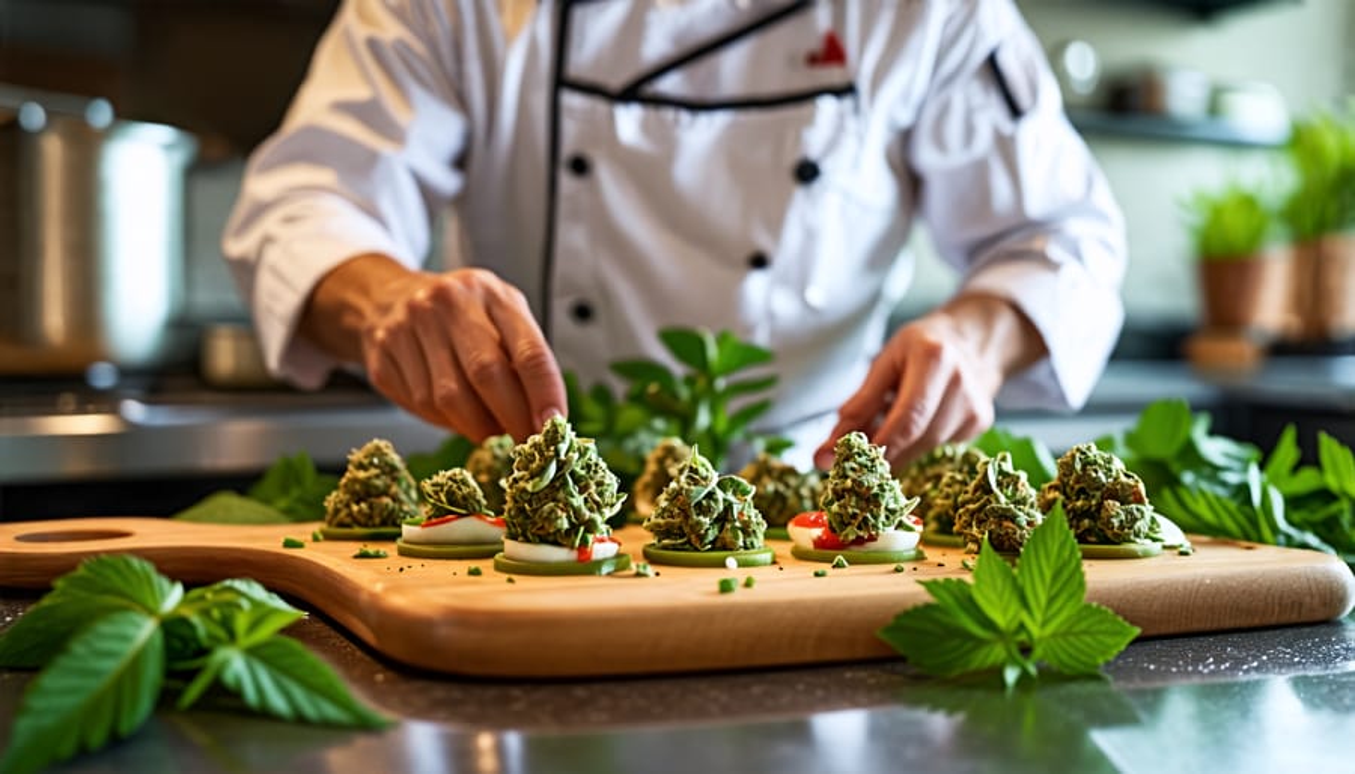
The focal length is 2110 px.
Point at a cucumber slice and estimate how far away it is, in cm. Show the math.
Pixel: (562, 566)
Opposite edges: (494, 566), (630, 565)
Size in pixels = √((630 - 494)² + (566 - 565)²) = 136 px
True size ≈ 5.6 cm
Depth = focal length · true size / size in pixels = 2110 · 5.6 / 136 = 86.9 cm
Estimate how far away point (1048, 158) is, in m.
1.320
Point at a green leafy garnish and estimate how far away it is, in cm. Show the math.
Pixel: (1013, 615)
Opposite edges: (881, 636), (1134, 627)
Size in pixels = √((1134 - 881)² + (636 - 627)²) = 253 px
True size ≈ 9.6 cm
Depth = focal length · true size / size in pixels = 2110 · 9.6 / 253 = 80.1 cm
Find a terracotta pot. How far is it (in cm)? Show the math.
Pixel: (1247, 292)
Opposite edges: (1202, 298), (1288, 288)
Size in pixels = √((1288 - 1202)² + (298 - 288)²) = 87 px
True size ≈ 10.1 cm
Depth = focal length · true size / size in pixels = 2110 · 10.1 / 87 = 245.0 cm
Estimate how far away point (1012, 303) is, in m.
1.230
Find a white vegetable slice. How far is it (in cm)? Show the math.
Pixel: (556, 551)
Opposite edges: (503, 551), (619, 548)
Size in pixels = √((619 - 503)² + (551 - 548)²) = 116 px
True size ≈ 4.8 cm
Depth = focal length · true size / size in pixels = 2110 · 4.8 / 116 = 87.3 cm
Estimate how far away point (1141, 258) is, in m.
2.570
